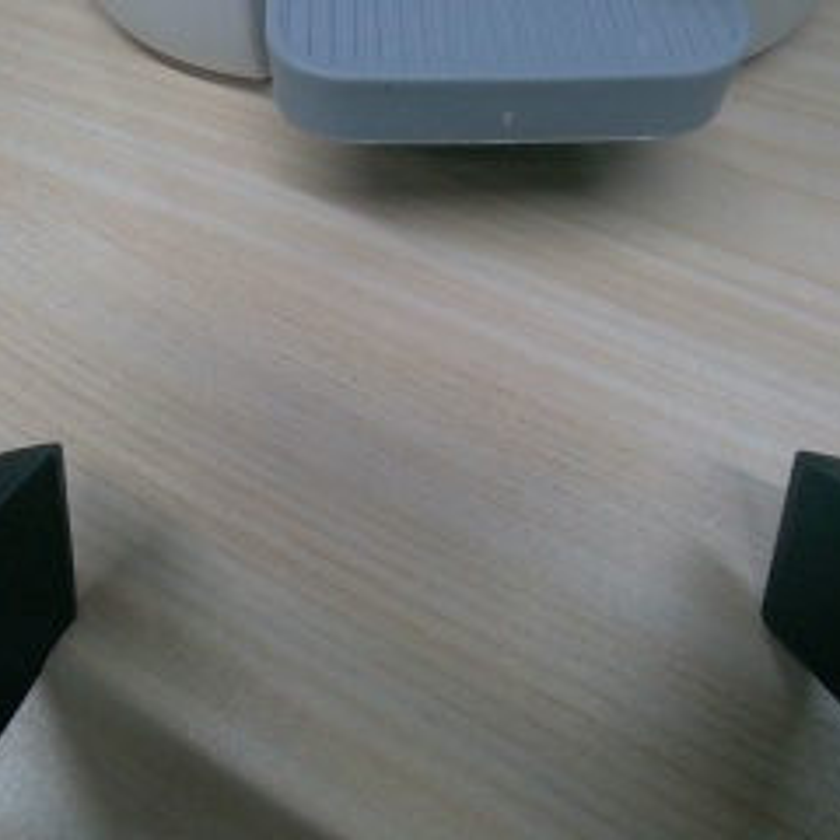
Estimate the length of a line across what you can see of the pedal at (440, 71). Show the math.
True size ~ 6.1 cm
Edge pixels: (274, 71), (733, 71)
Size in the image = 733 - 274 = 459 px
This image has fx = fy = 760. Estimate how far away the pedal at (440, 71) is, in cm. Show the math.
Depth = focal length * true size / size in the image = 760 * 6.1 / 459 = 10.1 cm
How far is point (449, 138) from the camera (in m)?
0.11
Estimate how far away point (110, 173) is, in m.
0.14
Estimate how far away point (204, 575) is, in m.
0.10
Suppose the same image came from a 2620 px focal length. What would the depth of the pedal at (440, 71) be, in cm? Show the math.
Depth = focal length * true size / size in the image = 2620 * 6.1 / 459 = 34.8 cm
